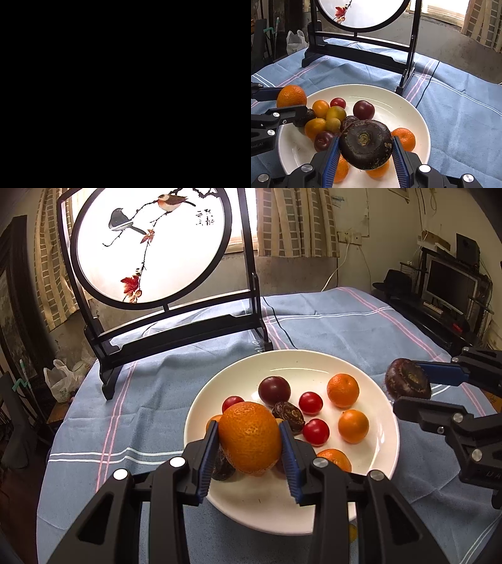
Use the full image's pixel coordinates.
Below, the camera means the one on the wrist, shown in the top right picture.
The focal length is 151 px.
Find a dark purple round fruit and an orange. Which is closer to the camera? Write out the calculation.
Dark purple round fruit: pixel (365, 147), depth ≈ 10.8 cm
Orange: pixel (291, 96), depth ≈ 16.7 cm
Comparison: 10.8 < 16.7
Closer: dark purple round fruit
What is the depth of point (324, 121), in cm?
24.6
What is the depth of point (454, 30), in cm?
78.2
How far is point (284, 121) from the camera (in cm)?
14.3
